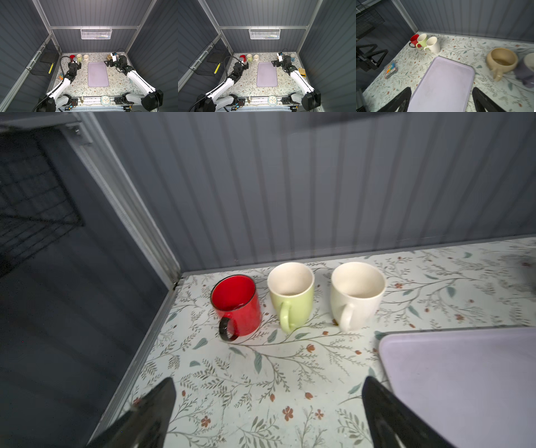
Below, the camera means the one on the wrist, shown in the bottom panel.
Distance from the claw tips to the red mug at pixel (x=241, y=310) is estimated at 237 mm.
